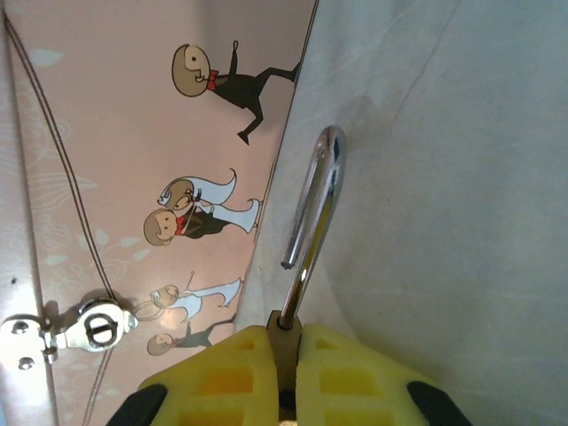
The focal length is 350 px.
How far from the point at (245, 209) is the point at (189, 380)? [millimeters]
71
Depth of the point at (368, 158) from the viewer? [millimeters]
85
please estimate depth for the point at (461, 406)
[millimeters]
68
Say which is more distant from the camera: the point at (245, 209) or the point at (189, 380).
point at (245, 209)
how far away is the point at (417, 129) from the camera in this shot
[millimeters]
73
